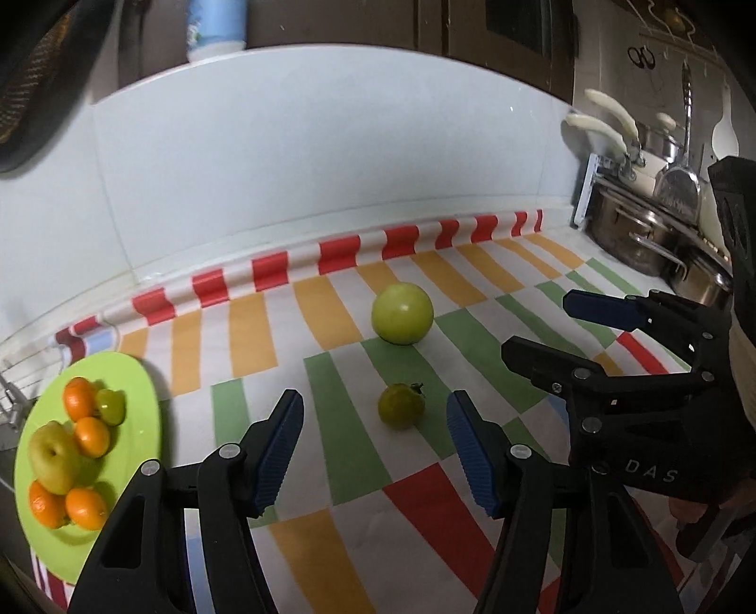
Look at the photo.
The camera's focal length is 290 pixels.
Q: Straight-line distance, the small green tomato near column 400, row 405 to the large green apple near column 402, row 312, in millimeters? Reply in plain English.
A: The small green tomato near column 400, row 405 and the large green apple near column 402, row 312 are 74 millimeters apart.
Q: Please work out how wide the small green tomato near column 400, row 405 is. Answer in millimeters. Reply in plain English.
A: The real-world width of the small green tomato near column 400, row 405 is close to 29 millimeters.
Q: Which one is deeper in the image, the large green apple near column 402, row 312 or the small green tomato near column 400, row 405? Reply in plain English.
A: Looking at the small green tomato near column 400, row 405 and the large green apple near column 402, row 312, the one further back is the large green apple.
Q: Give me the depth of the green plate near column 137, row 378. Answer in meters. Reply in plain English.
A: Along the camera's viewing axis, the green plate near column 137, row 378 is 0.174 meters out.
